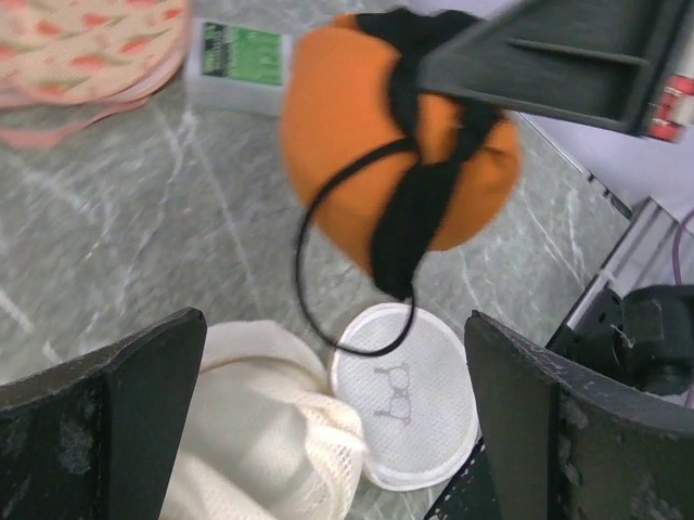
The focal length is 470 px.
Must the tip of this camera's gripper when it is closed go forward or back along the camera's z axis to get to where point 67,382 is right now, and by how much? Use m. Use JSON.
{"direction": "back", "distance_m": 0.063}

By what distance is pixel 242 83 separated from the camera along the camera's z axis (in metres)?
0.472

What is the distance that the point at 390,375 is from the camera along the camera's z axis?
0.431m

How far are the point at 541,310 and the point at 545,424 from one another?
18.39 inches

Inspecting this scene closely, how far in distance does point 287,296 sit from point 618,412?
1.253 ft

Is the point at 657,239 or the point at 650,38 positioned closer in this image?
the point at 650,38

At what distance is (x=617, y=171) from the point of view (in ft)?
2.131

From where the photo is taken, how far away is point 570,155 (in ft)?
2.163

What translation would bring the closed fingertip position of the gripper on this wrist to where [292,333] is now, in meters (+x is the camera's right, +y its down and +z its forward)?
(-0.043, 0.045, 0.258)

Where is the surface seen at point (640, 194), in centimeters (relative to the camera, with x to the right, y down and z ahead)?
(41.3, -9.2, 65.0)

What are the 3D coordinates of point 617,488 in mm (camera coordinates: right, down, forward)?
(37, 31, 63)

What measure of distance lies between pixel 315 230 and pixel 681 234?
516 mm

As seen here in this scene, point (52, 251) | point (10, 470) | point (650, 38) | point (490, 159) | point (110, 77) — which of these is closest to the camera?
point (10, 470)

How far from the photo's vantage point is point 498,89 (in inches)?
7.15

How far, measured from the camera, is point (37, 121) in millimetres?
435

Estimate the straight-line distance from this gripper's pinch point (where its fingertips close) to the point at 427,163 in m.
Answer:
0.080

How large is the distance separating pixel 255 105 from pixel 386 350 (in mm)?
291

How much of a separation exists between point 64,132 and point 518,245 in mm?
487

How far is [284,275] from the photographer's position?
44.6 cm

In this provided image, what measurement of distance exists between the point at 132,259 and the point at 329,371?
0.198m

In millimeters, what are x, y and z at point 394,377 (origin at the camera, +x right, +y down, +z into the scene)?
(44, 109, 432)

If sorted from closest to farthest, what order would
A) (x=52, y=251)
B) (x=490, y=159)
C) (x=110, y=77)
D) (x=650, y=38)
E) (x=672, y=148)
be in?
(x=650, y=38), (x=490, y=159), (x=52, y=251), (x=110, y=77), (x=672, y=148)

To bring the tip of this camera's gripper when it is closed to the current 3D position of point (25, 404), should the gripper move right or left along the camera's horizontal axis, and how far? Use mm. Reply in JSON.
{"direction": "left", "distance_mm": 47}

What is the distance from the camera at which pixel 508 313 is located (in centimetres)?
50.1

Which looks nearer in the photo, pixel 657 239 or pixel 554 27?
pixel 554 27

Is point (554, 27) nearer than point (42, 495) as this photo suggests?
No

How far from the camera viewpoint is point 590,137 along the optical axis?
0.639 meters
